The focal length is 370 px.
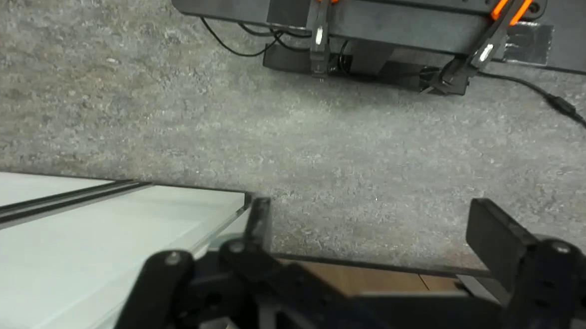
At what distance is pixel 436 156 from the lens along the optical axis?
1.150 m

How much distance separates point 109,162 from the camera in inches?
52.07

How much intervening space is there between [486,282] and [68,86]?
4.885 feet

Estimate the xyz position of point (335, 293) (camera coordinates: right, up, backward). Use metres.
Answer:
(0.010, -0.031, -0.088)

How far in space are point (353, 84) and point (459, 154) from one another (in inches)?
15.66

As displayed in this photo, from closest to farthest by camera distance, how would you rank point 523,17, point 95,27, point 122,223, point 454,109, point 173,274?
point 173,274
point 523,17
point 122,223
point 454,109
point 95,27

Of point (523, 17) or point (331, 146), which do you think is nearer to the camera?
point (523, 17)

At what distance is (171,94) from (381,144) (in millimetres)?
738

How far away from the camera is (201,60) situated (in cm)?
125.6

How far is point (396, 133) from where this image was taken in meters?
1.162

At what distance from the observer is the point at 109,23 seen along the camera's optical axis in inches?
50.99

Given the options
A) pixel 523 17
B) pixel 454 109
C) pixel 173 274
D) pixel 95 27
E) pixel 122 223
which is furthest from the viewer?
pixel 95 27

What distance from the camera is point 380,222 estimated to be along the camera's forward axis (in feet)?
3.880

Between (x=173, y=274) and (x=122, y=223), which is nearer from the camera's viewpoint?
(x=173, y=274)

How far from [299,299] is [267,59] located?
3.735 feet

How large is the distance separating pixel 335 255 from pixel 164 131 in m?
0.726

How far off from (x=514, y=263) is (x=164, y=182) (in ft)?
4.210

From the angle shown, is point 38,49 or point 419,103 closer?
point 419,103

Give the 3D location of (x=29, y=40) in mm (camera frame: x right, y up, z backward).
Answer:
(-952, 450, -1331)

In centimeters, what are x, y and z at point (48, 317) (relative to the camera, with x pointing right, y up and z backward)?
(-23.2, -14.6, -35.0)

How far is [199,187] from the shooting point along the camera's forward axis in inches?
49.94

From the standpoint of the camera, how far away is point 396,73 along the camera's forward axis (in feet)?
3.579

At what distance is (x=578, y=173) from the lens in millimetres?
1110
